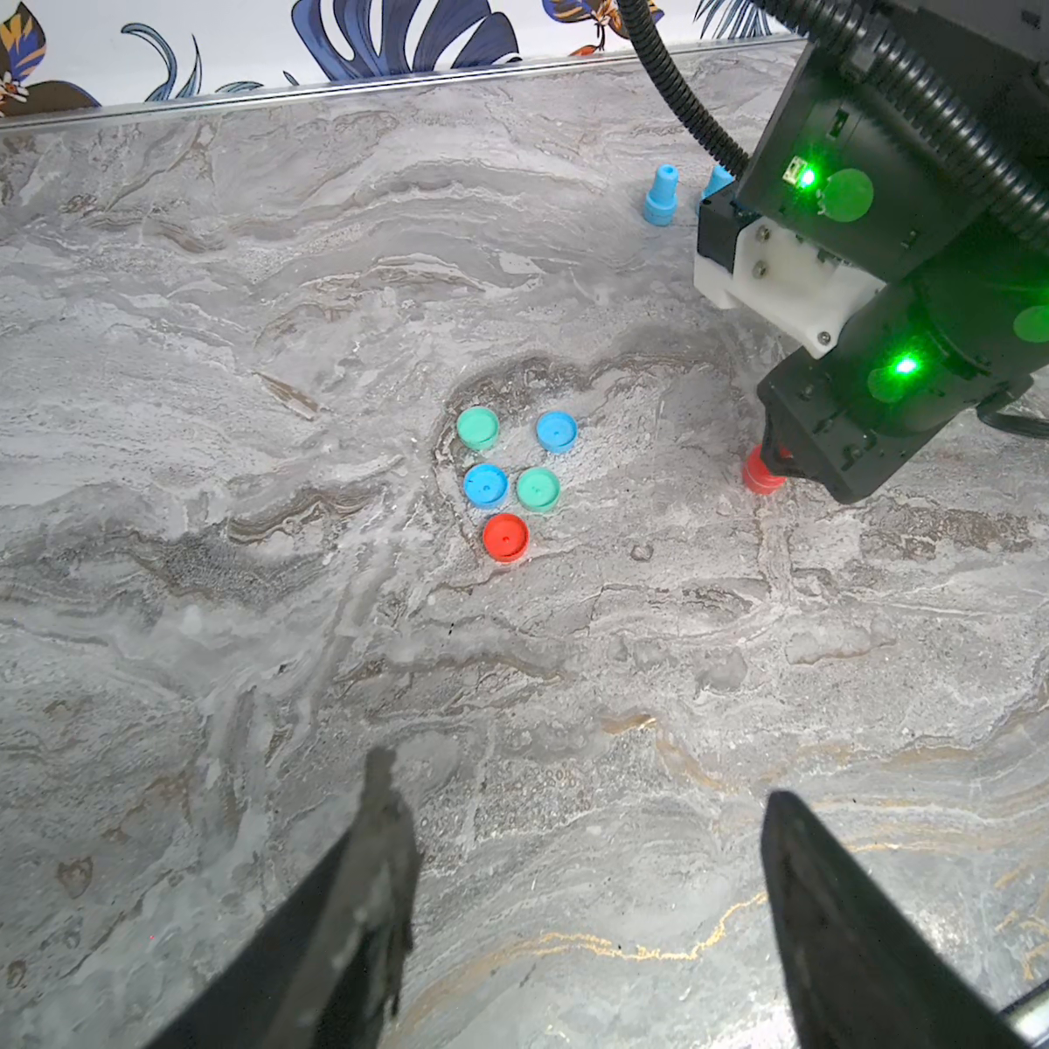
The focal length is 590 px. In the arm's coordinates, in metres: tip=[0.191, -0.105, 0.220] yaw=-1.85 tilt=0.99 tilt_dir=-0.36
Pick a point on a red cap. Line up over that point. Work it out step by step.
Red cap: pixel (507, 536)
Spot straight below the gripper: (539, 840)
Gap right in the image ~ -0.024 m
Gap up in the image ~ 0.146 m
Image right, in the arm's axes = (cos(yaw), sin(yaw)) = (cos(-1.85), sin(-1.85)) = (-0.276, -0.961)
Image up, in the arm's axes = (-sin(yaw), cos(yaw)) = (0.961, -0.276)
Move = gap right * image right + gap up * image up = -0.024 * (-0.276, -0.961) + 0.146 * (0.961, -0.276) = (0.147, -0.017) m
Goal = tip + move = (0.191, -0.105) + (0.147, -0.017) = (0.338, -0.122) m
Distance to move = sqrt(0.147**2 + (-0.017)**2) = 0.148 m
Already lined up (within 0.02 m)? 0.148 >= 0.02, so no
